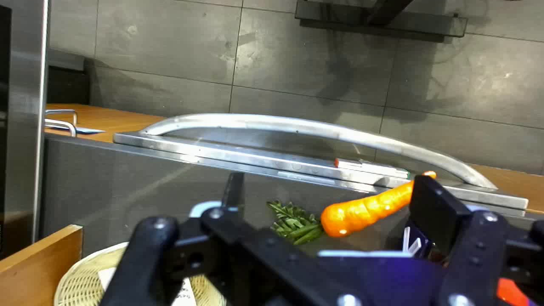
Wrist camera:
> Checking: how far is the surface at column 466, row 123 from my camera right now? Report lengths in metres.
about 1.2 m
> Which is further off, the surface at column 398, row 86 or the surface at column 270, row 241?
the surface at column 398, row 86
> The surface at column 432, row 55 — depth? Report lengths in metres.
about 1.2 m
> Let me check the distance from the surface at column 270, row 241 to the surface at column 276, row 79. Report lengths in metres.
about 1.2 m
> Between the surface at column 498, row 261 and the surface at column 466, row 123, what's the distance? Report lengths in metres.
about 1.3 m
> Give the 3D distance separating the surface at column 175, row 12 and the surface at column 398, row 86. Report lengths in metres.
about 1.0 m
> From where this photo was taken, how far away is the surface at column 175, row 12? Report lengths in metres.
about 1.3 m
